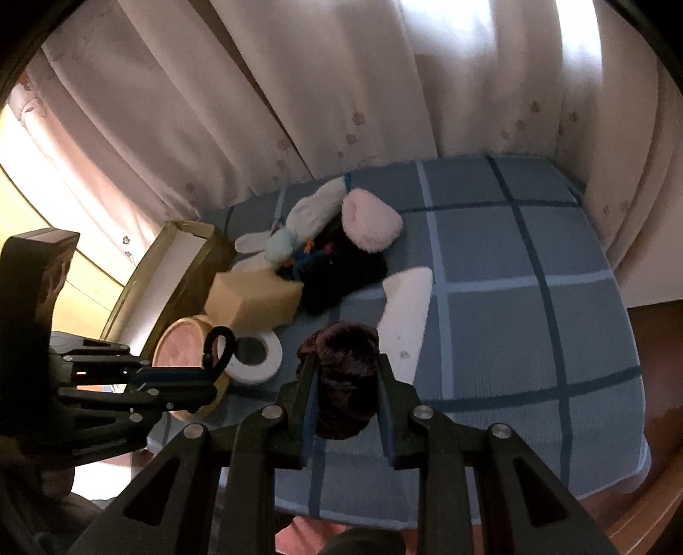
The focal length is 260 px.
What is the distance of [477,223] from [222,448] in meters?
0.287

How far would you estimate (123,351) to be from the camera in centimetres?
13.9

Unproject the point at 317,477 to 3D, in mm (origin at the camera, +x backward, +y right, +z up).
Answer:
(-181, -23, -154)

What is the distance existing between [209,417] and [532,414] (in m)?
0.312

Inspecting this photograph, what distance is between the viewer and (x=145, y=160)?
1.000ft

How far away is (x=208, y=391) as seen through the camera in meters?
0.154

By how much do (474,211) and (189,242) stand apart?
0.446 meters

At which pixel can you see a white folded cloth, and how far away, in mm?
(409, 299), 206 mm

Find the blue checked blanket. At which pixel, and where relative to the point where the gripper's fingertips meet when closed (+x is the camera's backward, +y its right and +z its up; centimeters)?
[533, 342], offset (-4.9, 15.9, -0.4)

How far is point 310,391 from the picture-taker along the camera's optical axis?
9.0cm

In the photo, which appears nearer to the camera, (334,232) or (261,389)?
(261,389)

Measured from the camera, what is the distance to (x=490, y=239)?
0.778 ft

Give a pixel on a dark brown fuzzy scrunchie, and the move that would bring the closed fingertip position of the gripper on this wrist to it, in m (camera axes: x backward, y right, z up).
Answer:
(343,376), offset (0.028, -0.002, 0.004)

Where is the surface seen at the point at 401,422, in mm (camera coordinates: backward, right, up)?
(-73, 17, -40)

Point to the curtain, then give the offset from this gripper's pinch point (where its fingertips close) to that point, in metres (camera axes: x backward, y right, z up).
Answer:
(299, 107), offset (-0.138, -0.059, 0.272)

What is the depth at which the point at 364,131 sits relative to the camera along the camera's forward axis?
0.299 meters

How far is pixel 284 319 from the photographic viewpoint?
25.3 centimetres

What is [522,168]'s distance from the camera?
26.5 cm

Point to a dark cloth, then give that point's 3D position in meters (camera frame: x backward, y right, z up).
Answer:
(341, 273), at (-0.257, -0.003, 0.020)

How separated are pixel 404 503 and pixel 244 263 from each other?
0.999 ft

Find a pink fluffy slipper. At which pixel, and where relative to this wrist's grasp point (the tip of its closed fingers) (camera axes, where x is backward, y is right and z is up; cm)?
(371,226), offset (-10.2, 2.3, 9.7)

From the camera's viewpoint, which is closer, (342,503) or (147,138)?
(342,503)

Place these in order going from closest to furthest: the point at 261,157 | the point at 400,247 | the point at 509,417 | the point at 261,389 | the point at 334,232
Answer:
the point at 509,417, the point at 261,389, the point at 400,247, the point at 334,232, the point at 261,157
